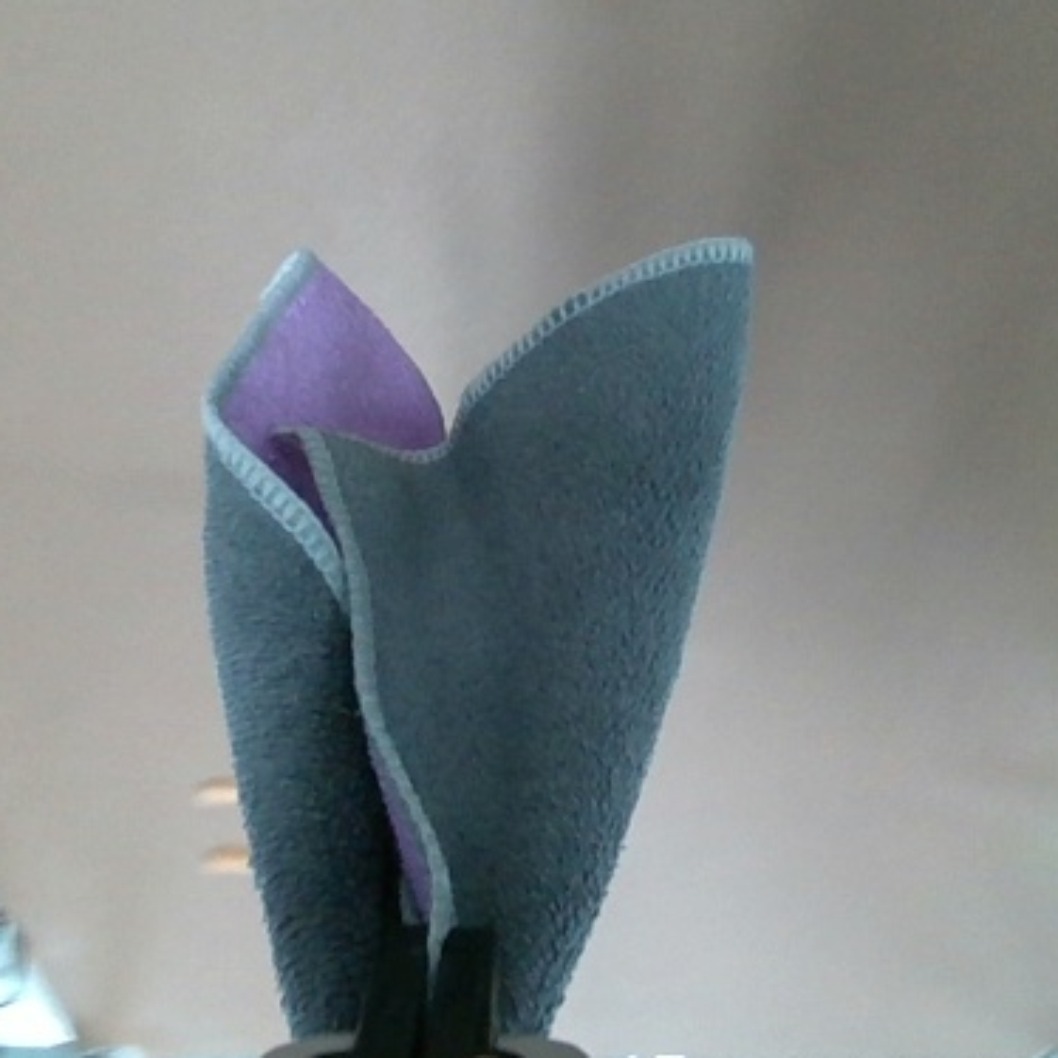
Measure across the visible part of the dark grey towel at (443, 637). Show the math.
Physical size ~ 7.4 cm
Endpoints: (216, 637), (683, 637)
Apparent size = 683 - 216 = 467 px
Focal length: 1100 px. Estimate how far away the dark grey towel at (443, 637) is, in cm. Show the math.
Depth = focal length * physical size / apparent size = 1100 * 7.4 / 467 = 17.4 cm
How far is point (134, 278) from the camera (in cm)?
53.3
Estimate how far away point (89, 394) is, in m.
0.580
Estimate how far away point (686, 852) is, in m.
0.919
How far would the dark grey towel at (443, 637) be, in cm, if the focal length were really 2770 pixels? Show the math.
Depth = focal length * physical size / apparent size = 2770 * 7.4 / 467 = 43.9 cm
